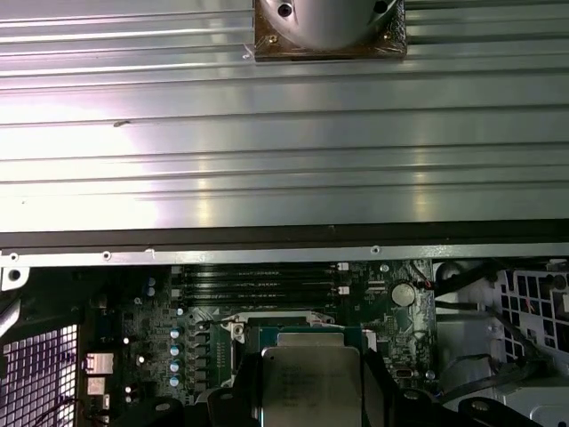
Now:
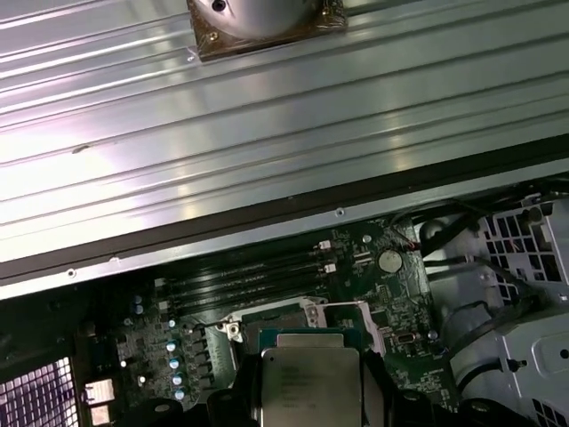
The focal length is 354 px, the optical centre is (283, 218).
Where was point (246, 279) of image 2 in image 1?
[259, 284]
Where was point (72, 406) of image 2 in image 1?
[72, 373]
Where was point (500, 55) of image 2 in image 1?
[551, 111]
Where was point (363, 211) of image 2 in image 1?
[397, 253]
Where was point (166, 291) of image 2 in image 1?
[180, 279]
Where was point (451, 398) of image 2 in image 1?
out of view
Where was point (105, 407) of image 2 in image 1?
[102, 380]
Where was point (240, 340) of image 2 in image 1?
[242, 341]
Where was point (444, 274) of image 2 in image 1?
[453, 317]
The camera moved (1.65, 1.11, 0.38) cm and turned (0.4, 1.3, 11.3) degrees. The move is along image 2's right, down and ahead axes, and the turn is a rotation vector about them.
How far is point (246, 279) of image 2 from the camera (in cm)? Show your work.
In image 1: (259, 284)
Lens distortion: small
With the camera's turn undone = (259, 284) rotated by (-0.4, -1.3, -11.3) degrees = (265, 291)
Disparity in x = 265 − 246 = 19 px
Pixels from centre = 265 − 283 = -18 px
Depth = (focal length × move right − pixels from centre × move ahead) / disparity = (354 × 1.65 − (-18) × 0.38) / 19 = (584.1 − (-6.84)) / 19 = 590.94 / 19 = 31.1 cm
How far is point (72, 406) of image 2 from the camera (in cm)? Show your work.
In image 1: (72, 373)
Lens distortion: small
With the camera's turn undone = (72, 373) rotated by (-0.4, -1.3, -11.3) degrees = (96, 418)
Disparity in x = 96 − 72 = 24 px
Pixels from centre = 96 − 283 = -187 px
Depth = (focal length × move right − pixels from centre × move ahead) / disparity = (354 × 1.65 − (-187) × 0.38) / 24 = (584.1 − (-71.06)) / 24 = 655.16 / 24 = 27.3 cm
